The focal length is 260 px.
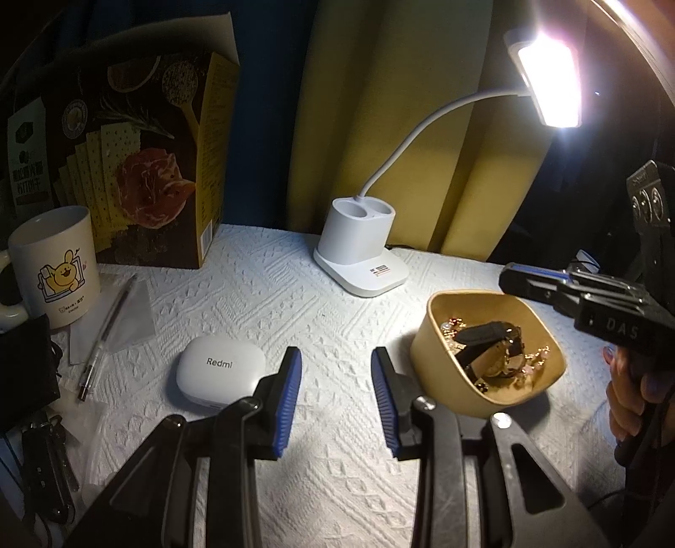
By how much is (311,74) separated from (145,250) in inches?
10.90

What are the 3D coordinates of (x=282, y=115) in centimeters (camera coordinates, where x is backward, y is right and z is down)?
(-27.8, -6.7, -22.3)

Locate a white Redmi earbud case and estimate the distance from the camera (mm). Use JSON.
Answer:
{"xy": [220, 371], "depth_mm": 147}

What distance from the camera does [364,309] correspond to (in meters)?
0.26

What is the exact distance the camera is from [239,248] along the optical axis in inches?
11.44

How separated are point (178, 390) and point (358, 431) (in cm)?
12.9

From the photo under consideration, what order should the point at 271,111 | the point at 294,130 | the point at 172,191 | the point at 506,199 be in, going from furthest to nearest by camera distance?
the point at 506,199
the point at 294,130
the point at 271,111
the point at 172,191

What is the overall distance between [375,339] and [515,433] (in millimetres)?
176

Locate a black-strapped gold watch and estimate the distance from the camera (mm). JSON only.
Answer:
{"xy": [489, 337], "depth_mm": 157}

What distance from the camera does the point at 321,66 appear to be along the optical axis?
226 mm

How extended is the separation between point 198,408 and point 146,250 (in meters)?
0.17

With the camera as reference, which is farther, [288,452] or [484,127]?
[484,127]

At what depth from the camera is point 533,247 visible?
0.47 m

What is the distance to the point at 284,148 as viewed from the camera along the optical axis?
31.2 centimetres

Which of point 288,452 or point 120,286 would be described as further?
point 120,286

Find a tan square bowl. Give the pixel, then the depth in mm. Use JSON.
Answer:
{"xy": [438, 358], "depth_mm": 173}

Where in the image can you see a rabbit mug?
(55, 265)

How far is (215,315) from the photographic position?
0.21m

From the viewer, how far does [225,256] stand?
0.27m

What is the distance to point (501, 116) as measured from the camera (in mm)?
246

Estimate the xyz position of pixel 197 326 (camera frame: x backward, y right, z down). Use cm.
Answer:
(-19.3, -11.4, 3.3)
